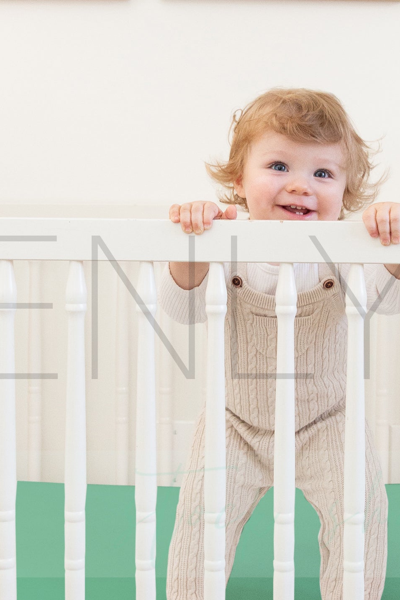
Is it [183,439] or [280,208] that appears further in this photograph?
[183,439]

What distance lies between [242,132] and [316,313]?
9.4 inches

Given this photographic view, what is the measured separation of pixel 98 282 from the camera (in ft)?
5.45

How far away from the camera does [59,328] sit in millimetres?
1676

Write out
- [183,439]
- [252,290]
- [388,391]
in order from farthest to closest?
[388,391] → [183,439] → [252,290]

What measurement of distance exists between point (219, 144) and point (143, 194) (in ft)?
0.51

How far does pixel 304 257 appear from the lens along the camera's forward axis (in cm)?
86

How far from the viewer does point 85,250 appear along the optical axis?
88 cm

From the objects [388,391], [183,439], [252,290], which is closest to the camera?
[252,290]

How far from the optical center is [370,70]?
5.66ft

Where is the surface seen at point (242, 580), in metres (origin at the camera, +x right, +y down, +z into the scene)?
(0.05, 0.32, 1.11)

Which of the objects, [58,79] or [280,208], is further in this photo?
[58,79]

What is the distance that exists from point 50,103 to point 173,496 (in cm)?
79

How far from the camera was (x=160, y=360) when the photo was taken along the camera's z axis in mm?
1548

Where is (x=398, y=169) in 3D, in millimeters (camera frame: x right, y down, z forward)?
(339, -223, 1713)

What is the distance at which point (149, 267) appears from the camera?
2.86ft

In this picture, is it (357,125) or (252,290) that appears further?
(357,125)

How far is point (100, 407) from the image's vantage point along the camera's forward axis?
1.60 m

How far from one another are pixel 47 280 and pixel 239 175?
0.60 metres

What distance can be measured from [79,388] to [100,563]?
0.32 metres

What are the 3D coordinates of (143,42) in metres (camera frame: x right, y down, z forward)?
(-0.09, -0.44, 1.76)

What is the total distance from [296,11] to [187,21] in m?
0.19

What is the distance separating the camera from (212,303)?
0.84m
